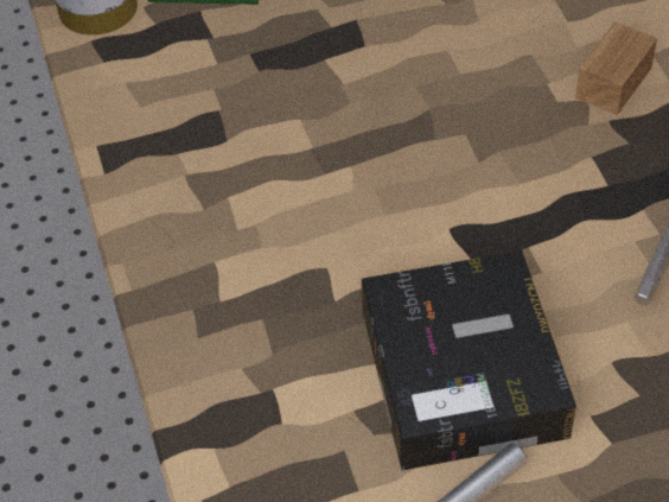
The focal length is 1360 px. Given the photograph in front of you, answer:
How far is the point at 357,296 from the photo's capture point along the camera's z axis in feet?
2.085

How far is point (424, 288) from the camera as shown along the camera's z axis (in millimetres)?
602

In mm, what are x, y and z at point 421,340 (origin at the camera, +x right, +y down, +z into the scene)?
(37, 38, 585)

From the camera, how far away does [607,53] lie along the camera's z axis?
69.4cm

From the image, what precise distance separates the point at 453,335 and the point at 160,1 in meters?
0.294

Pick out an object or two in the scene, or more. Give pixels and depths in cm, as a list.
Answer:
- box [465,360]: 57.8 cm
- block [616,68]: 68.8 cm

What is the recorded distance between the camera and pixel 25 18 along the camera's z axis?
1.826 m

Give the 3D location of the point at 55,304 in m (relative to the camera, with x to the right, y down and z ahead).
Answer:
(-0.312, 0.060, 1.528)

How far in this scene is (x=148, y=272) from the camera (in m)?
0.650

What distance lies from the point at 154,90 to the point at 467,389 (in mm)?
260

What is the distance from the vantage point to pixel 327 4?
2.499 ft

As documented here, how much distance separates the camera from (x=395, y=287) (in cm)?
60.3

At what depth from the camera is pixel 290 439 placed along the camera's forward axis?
590 millimetres
